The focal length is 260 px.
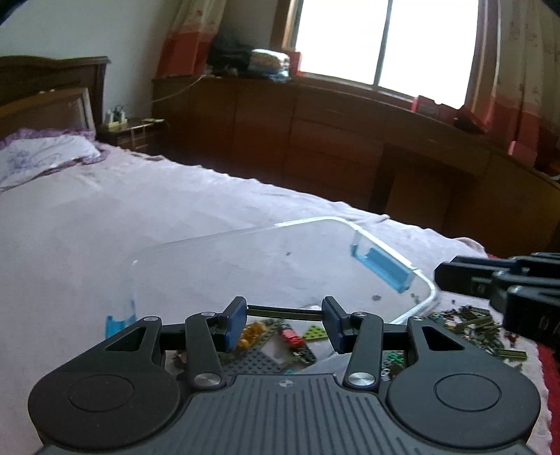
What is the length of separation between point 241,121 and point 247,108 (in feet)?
0.310

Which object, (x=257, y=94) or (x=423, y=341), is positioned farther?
(x=257, y=94)

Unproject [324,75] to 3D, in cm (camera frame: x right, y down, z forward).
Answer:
(29.1, -122.4, 165.0)

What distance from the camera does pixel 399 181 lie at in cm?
154.3

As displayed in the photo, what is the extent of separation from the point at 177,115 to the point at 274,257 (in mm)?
1615

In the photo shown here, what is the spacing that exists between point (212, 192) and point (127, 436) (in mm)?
713

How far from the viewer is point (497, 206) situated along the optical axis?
1067 mm

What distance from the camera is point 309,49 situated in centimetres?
158.1

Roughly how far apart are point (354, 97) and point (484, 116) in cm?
94.7

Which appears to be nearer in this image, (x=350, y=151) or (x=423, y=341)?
(x=423, y=341)

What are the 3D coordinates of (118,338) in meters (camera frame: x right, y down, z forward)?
(-0.056, 0.033, 0.070)

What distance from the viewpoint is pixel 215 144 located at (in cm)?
158.3

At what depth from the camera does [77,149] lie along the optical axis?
86.6 centimetres

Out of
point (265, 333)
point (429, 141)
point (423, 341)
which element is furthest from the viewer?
point (429, 141)

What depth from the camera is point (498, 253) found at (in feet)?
3.576

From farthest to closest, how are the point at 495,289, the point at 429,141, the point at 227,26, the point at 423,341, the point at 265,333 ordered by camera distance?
the point at 227,26
the point at 429,141
the point at 265,333
the point at 495,289
the point at 423,341

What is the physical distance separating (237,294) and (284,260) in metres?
0.127

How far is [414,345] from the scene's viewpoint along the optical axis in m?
0.073

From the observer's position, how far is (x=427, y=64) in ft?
4.394

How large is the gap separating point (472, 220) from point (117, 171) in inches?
68.30

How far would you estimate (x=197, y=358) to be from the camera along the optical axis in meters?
0.067

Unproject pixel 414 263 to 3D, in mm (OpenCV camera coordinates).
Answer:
(291, 51, 536)
